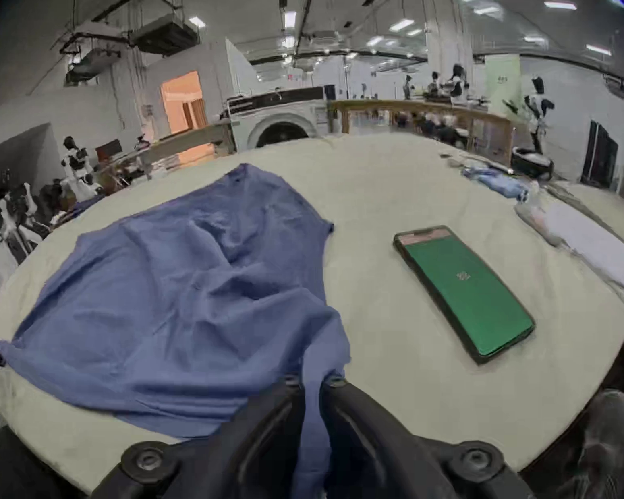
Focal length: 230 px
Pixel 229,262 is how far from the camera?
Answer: About 237 millimetres.
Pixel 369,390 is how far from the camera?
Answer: About 126 millimetres.
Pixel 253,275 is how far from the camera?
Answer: About 203 millimetres.
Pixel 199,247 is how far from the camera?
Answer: About 253 millimetres.
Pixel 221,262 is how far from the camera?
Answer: About 228 millimetres.
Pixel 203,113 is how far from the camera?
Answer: About 5012 millimetres.
